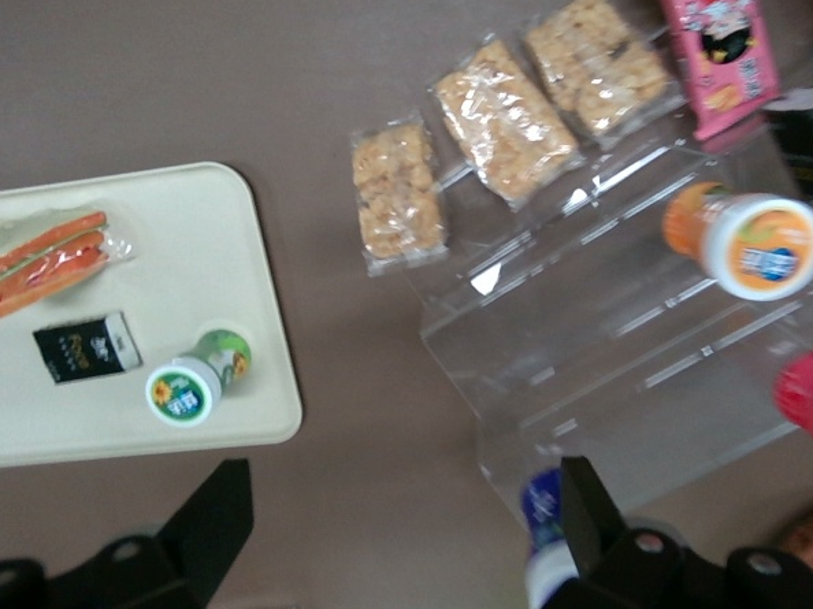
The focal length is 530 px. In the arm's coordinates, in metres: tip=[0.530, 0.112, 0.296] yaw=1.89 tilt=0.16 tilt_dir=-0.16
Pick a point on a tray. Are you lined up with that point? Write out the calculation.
Tray: at (164, 252)
Spot straight below the gripper: (460, 246)
Error right in the image ≈ -0.263 m
Error up in the image ≈ -0.004 m
Image right, in the arm's axes = (cos(yaw), sin(yaw)) = (cos(1.89), sin(1.89)) = (-0.314, 0.949)
Image up, in the arm's axes = (-sin(yaw), cos(yaw)) = (-0.949, -0.314)
Move = error right × image right + error up × image up = -0.263 × (-0.314, 0.949) + (-0.004) × (-0.949, -0.314) = (0.086, -0.248) m
Target = tip + move = (0.530, 0.112) + (0.086, -0.248) = (0.616, -0.136) m
Length of the move = √(0.086² + (-0.248)²) = 0.262 m
Lined up (within 0.02 m)? 0.262 ≥ 0.02, so no
